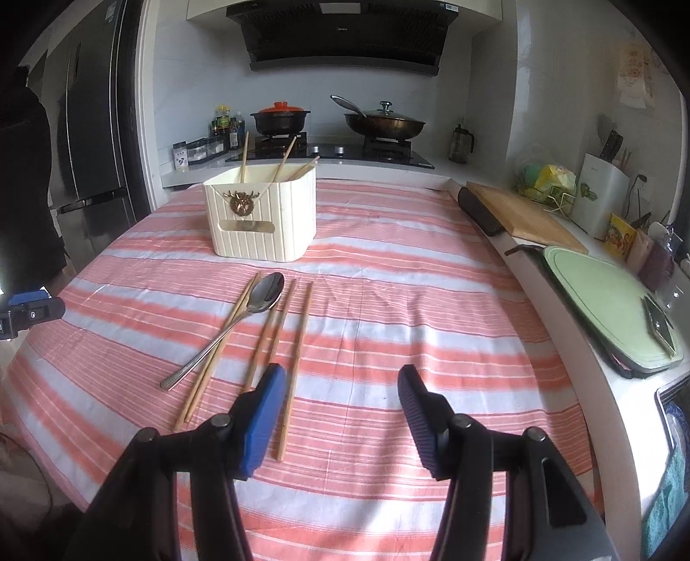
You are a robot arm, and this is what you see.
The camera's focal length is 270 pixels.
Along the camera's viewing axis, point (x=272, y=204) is 335 millimeters out.
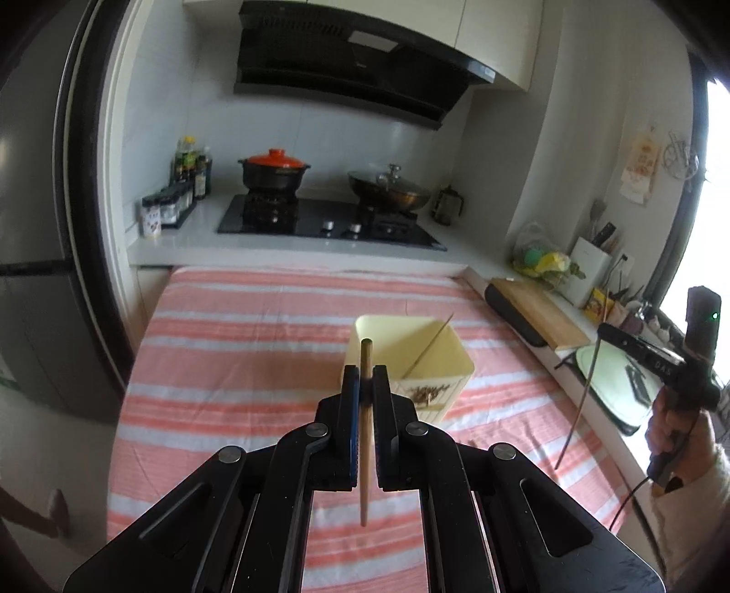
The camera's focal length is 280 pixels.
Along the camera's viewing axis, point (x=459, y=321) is 691 millimeters out.
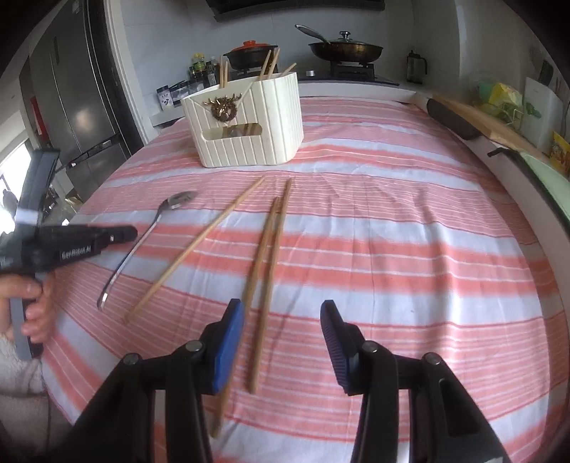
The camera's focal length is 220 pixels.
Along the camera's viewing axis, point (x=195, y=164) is 351 millimeters out.
